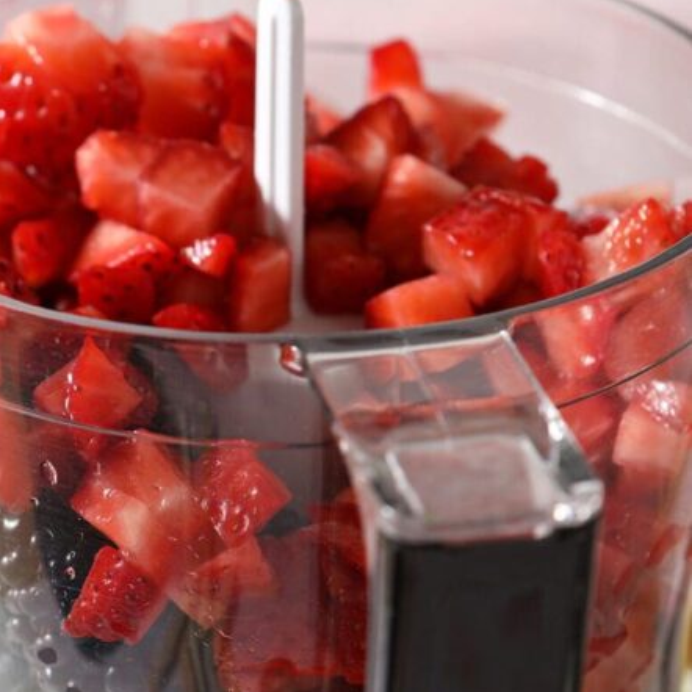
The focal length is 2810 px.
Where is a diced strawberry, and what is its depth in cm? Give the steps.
Position in the image: (146, 508)
Edges: (102, 453), (193, 567)
Size in pixels = sqrt((193 - 102)^2 + (567 - 453)^2) = 146 px
Actual size ≈ 1.9 cm
Distance = focal length * actual size / size in pixels = 2810 * 1.9 / 146 = 36.6 cm
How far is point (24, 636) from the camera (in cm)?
38.4
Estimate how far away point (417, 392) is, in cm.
32.5
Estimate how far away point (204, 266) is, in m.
0.388
